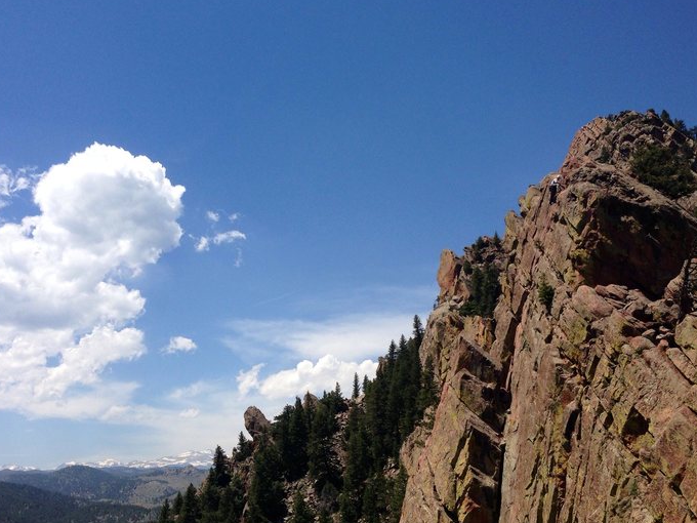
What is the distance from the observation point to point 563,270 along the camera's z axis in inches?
1848

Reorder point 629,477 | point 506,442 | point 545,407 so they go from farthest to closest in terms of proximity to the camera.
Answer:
point 506,442
point 545,407
point 629,477

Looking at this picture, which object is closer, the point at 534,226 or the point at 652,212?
the point at 652,212

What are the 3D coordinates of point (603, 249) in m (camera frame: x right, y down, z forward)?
(20.99, -0.93, 44.12)

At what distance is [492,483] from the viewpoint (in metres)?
49.9

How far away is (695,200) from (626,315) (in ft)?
120

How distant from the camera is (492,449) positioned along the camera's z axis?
2032 inches

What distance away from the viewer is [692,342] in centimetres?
3234

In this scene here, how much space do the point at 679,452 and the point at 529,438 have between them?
53.4 feet

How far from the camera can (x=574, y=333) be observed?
41683 millimetres

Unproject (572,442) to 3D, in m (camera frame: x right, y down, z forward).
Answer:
(16.52, 13.37, 38.97)

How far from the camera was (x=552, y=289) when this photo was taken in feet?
156

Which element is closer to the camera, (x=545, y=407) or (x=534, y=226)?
(x=545, y=407)

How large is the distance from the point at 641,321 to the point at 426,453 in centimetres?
3110

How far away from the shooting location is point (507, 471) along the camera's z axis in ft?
160

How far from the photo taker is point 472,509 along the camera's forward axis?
49.3 meters

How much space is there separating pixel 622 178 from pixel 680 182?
1001 inches

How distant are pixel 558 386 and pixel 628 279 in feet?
35.6

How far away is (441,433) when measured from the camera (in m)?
57.8

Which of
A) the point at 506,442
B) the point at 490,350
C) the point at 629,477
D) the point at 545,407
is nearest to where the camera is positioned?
the point at 629,477

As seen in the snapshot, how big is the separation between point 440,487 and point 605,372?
79.0ft

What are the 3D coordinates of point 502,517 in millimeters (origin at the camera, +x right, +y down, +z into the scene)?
(13868, 22994, 47059)
